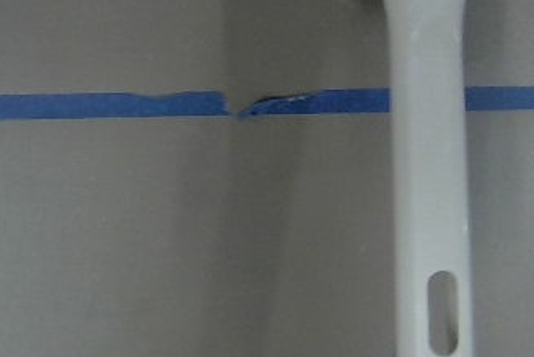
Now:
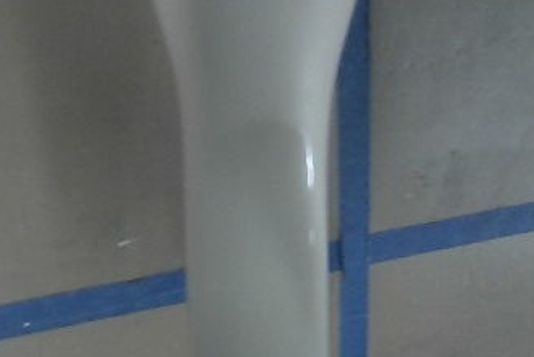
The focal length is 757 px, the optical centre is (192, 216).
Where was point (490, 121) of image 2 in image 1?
out of view
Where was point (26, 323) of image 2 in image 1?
out of view
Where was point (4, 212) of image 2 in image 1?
out of view
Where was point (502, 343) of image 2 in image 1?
out of view
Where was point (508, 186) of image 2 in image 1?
out of view
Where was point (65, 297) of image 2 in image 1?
out of view
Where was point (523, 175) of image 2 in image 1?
out of view
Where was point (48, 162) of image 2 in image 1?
out of view
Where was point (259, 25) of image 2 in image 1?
out of view
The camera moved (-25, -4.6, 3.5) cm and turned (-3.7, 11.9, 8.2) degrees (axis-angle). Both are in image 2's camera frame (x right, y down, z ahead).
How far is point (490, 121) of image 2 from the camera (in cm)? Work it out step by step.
In image 1: out of view, so can't triangulate
Depth: about 22.2 cm
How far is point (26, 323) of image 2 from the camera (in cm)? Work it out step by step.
In image 1: out of view, so can't triangulate
Depth: about 19.7 cm
